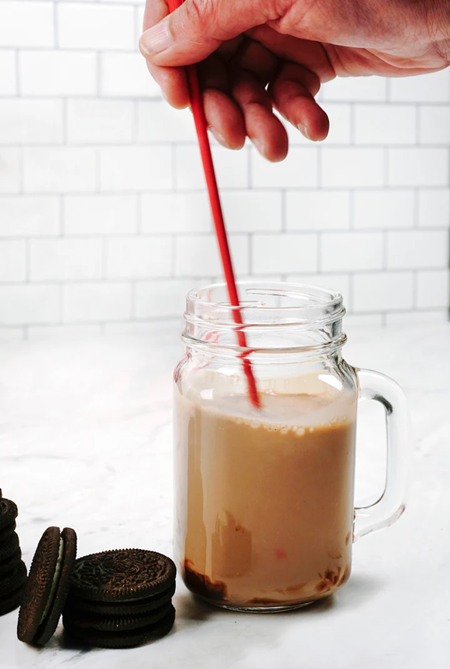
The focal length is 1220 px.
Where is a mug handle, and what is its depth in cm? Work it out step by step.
Position in the image: (395, 452)
Opposite edges: (381, 528), (389, 378)
Apparent size = √((389 - 381)² + (528 - 378)²) = 150 px
True size ≈ 6.3 cm
Depth = focal length · true size / apparent size = 1220 · 6.3 / 150 = 51.2 cm
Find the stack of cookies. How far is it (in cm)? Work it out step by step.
Position in the image: (120, 598)
Opposite edges: (63, 621), (175, 575)
Apparent size = √((175 - 63)² + (621 - 575)²) = 121 px
True size ≈ 4.6 cm
Depth = focal length · true size / apparent size = 1220 · 4.6 / 121 = 46.4 cm
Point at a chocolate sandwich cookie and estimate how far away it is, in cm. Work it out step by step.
Position in the image: (46, 586)
Opposite edges: (31, 642), (65, 527)
Apparent size = √((65 - 31)² + (642 - 527)²) = 120 px
True size ≈ 4.5 cm
Depth = focal length · true size / apparent size = 1220 · 4.5 / 120 = 45.8 cm
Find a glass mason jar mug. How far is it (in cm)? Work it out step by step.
Position in the image: (274, 447)
Opposite edges: (274, 285), (274, 610)
Apparent size = 610 - 285 = 325 px
True size ≈ 12.9 cm
Depth = focal length · true size / apparent size = 1220 · 12.9 / 325 = 48.4 cm
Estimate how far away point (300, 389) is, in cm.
48.7
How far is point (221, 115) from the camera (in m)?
0.61
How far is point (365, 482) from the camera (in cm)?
65.0
